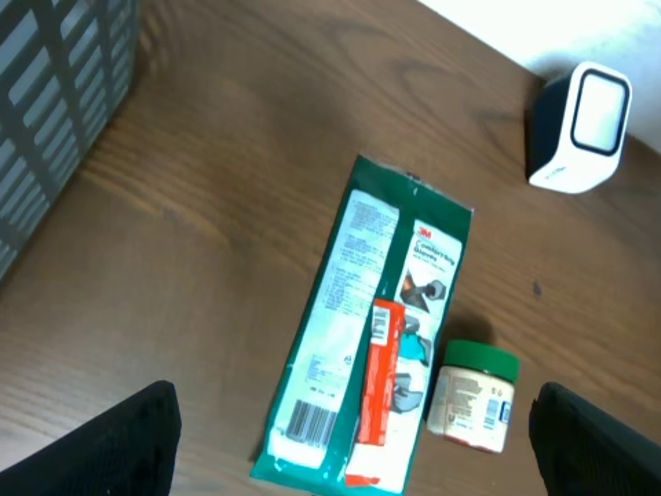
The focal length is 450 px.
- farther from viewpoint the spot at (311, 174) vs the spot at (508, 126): the spot at (508, 126)
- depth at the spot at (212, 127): 40.5 cm
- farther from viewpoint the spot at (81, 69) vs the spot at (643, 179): the spot at (643, 179)
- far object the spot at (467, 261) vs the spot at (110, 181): the spot at (467, 261)
